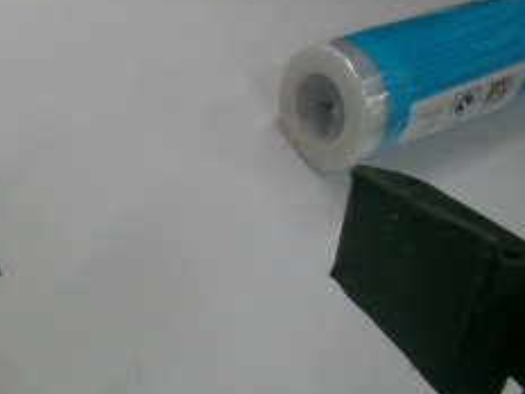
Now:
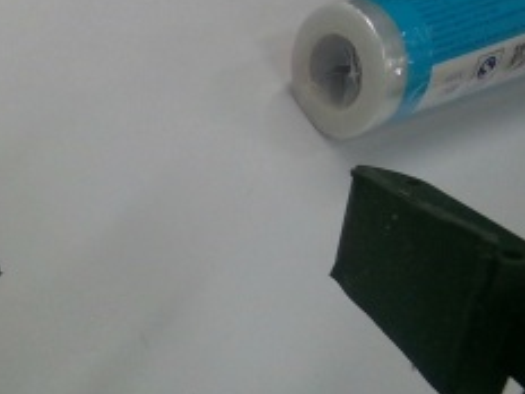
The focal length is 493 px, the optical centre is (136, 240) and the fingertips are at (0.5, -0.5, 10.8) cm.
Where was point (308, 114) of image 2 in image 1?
[296, 146]
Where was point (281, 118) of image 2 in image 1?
[270, 149]
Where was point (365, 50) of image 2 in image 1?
[346, 89]
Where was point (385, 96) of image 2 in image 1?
[367, 132]
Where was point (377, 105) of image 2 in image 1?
[360, 140]
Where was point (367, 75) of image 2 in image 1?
[349, 112]
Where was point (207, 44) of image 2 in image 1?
[199, 78]
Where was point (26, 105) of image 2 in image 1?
[24, 123]
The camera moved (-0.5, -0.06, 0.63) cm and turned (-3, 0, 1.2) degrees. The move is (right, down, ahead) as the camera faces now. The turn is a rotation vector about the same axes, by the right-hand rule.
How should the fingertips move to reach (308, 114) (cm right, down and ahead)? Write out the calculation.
In image 1: (296, 146)
Lens distortion: small, but there's too little parallax to triangulate reliably
Estimated depth ≈ 24.1 cm
Right of the camera = (x - centre x) * depth / focal length = (308 - 136) * 24.1 / 493 = 8.4 cm
Down from the camera = (y - centre y) * depth / focal length = (114 - 240) * 24.1 / 493 = -6.2 cm
From the fingertips = (right, down, depth) - fingertips = (8.4, -6.2, 24.1) - (0.5, -0.5, 10.8) = (7.9, -5.7, 13.3) cm
Would the fingertips close on that exact spot? no
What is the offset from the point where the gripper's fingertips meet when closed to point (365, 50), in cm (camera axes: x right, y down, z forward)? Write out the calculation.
In image 1: (346, 89)
Lens distortion: small
Corrected for the turn = (346, 89) rotated by (3, 0, -1.2) degrees = (346, 56)
Shift in x = 346 - 365 = -19 px
Pixels from centre = 346 - 136 = 210 px
Depth = (focal length * move right - pixels from centre * move ahead) / shift = (493 * (-0.5) - 210 * 0.63) / (-19) = (-246.5 - 132.3) / (-19) = -378.8 / (-19) = 19.9 cm
Right of the camera = (x - centre x) * depth / focal length = (365 - 136) * 19.9 / 493 = 9.2 cm
Down from the camera = (y - centre y) * depth / focal length = (50 - 240) * 19.9 / 493 = -7.7 cm
From the fingertips = (right, down, depth) - fingertips = (9.2, -7.7, 19.9) - (0.5, -0.5, 10.8) = (8.7, -7.2, 9.1) cm
Would the fingertips close on that exact spot? no
